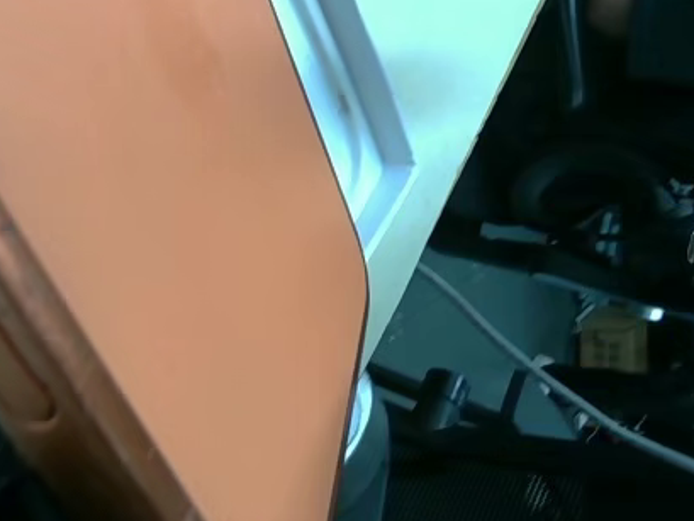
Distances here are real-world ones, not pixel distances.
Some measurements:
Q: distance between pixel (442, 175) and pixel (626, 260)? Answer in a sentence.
The direct distance between pixel (442, 175) and pixel (626, 260) works out to 71.8 centimetres.
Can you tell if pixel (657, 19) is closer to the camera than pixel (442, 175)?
Nope.
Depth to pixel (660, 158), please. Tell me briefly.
The camera is separated from pixel (660, 158) by 78.9 centimetres.
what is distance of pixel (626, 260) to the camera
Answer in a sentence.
Seen from the camera, pixel (626, 260) lies at a depth of 85.9 centimetres.
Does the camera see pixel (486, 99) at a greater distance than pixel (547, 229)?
Nope.
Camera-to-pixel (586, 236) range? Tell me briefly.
The z-distance from the camera to pixel (586, 236) is 90.8 centimetres.
